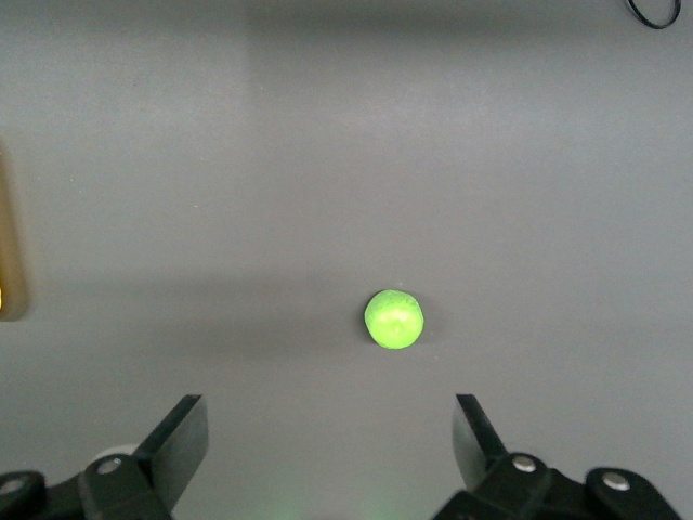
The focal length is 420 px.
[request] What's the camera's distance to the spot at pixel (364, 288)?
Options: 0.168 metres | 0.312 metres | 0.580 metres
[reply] 0.580 metres
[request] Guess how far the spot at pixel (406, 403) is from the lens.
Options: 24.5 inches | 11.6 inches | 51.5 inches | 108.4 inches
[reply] 24.5 inches
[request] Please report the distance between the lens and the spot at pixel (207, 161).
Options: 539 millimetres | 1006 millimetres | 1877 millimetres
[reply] 539 millimetres
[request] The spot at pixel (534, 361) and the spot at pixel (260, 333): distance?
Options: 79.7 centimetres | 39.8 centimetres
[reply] 39.8 centimetres
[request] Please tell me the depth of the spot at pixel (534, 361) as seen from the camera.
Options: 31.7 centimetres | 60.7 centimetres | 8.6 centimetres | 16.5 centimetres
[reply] 60.7 centimetres
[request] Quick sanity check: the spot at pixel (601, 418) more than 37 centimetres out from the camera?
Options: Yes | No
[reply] Yes
